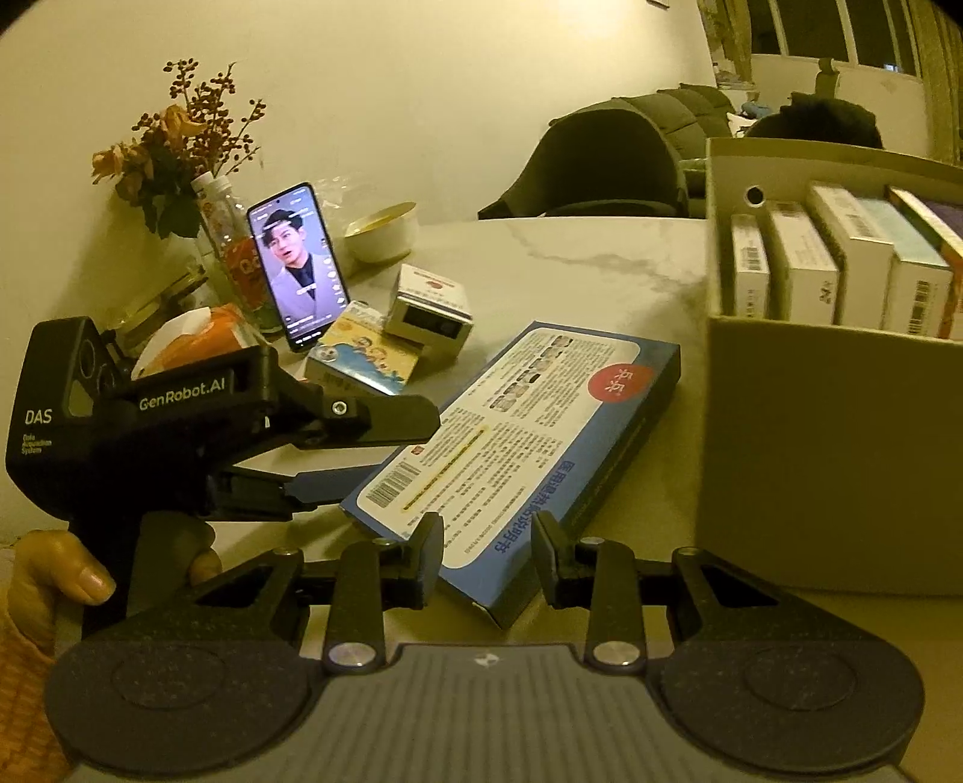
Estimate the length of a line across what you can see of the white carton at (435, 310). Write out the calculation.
Real span ≈ 6.0 cm
Opposite edges: (393, 296), (472, 323)
Span in pixels = sqrt((472 - 393)^2 + (323 - 296)^2) = 83 px
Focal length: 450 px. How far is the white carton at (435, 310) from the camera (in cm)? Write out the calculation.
Depth = focal length * real span / span in pixels = 450 * 6.0 / 83 = 32.5 cm
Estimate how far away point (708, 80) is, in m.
2.49
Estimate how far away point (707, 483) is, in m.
0.12
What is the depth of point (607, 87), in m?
1.47
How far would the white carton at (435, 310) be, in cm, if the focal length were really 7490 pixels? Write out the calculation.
Depth = focal length * real span / span in pixels = 7490 * 6.0 / 83 = 541.4 cm
